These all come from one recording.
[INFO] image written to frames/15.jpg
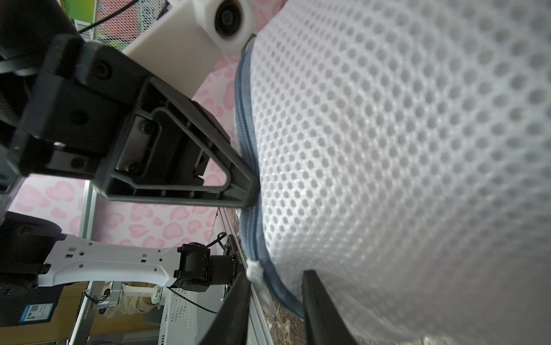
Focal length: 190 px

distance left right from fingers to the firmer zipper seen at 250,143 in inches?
I need to move sideways to line up with the firmer zipper seen at 250,143, and the move is 0.4 inches left.

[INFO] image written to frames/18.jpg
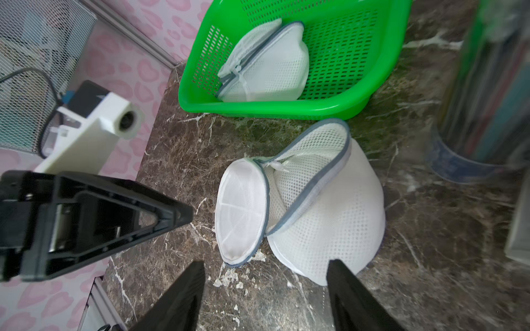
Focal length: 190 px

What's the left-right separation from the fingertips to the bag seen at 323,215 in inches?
The lateral shift required before the jaws line up with the bag seen at 323,215 is 2.3 inches right.

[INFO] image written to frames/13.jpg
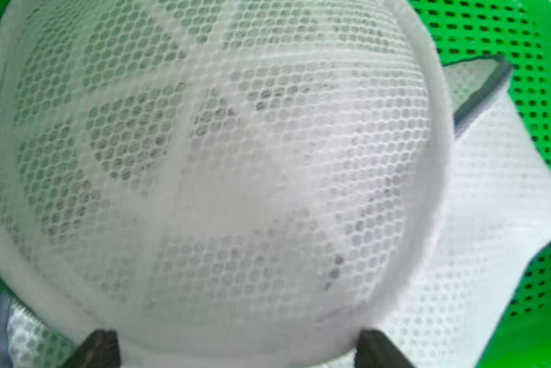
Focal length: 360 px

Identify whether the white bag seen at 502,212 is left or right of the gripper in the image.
The lateral correction needed for the white bag seen at 502,212 is to the right.

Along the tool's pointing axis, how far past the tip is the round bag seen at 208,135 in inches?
The round bag seen at 208,135 lies ahead of the gripper tips, along the gripper axis, by 0.9 inches.

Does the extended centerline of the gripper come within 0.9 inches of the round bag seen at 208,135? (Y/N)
N

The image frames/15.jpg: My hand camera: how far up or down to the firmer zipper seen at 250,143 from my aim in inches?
In the tool frame, the up-or-down offset from the tool line to the firmer zipper seen at 250,143 is 2.4 inches up.

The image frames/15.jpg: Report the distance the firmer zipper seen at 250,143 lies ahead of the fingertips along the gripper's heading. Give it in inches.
Along where the gripper points, the separation between its tips and the firmer zipper seen at 250,143 is 0.9 inches.

